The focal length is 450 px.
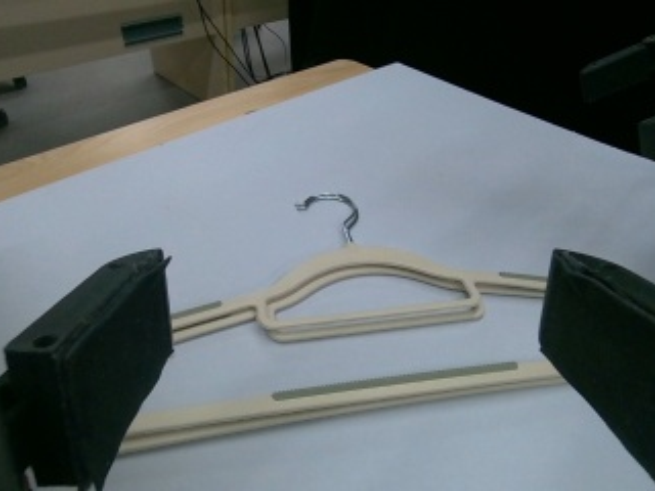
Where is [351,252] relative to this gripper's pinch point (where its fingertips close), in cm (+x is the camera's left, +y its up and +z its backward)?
(-1.3, 0.2, -23.2)

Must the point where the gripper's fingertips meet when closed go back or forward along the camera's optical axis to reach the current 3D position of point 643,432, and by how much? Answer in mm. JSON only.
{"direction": "back", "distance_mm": 41}

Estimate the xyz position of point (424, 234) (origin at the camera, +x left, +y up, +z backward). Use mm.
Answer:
(-82, 10, -379)

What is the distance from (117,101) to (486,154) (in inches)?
68.63

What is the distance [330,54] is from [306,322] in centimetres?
129.4

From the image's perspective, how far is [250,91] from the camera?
0.607 m

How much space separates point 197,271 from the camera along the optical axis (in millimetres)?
325

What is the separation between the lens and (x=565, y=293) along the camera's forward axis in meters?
0.088

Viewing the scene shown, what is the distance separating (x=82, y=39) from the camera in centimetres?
128.3

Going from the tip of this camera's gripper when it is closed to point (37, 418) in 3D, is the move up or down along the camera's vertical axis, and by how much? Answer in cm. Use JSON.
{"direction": "down", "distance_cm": 1.7}

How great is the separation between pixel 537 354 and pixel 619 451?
0.218 ft

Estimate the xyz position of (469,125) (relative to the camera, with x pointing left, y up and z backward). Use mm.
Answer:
(-169, 143, -535)

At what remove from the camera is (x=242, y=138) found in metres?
0.474

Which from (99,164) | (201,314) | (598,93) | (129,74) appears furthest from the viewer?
(129,74)

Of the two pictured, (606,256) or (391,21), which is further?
(391,21)

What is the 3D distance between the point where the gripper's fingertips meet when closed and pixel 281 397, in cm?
15.9

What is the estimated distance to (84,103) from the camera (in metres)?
1.762

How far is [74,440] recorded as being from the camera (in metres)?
0.063

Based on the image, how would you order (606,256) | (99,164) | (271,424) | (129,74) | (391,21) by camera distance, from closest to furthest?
(271,424)
(606,256)
(99,164)
(391,21)
(129,74)

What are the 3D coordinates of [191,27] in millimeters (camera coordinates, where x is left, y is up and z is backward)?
(468, 749, -1499)

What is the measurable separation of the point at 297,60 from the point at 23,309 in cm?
144.3

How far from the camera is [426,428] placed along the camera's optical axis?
25.1 centimetres

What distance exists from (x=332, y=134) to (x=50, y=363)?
45.9 cm

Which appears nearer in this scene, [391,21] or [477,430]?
[477,430]

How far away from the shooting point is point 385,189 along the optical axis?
424 millimetres

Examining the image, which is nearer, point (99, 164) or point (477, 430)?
point (477, 430)

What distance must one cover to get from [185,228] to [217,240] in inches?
1.25
